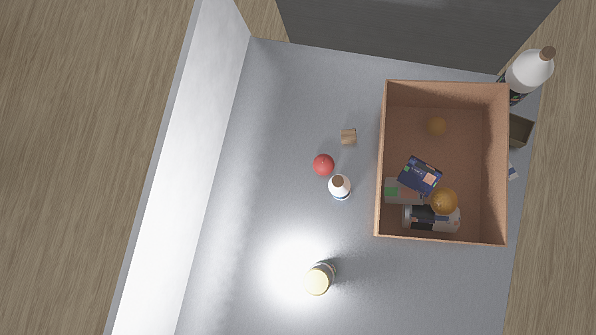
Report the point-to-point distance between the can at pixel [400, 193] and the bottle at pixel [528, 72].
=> 16.8 in
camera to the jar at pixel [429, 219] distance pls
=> 45.6 in
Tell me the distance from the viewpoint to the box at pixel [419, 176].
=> 43.3 in
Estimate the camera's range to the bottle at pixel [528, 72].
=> 39.9 in
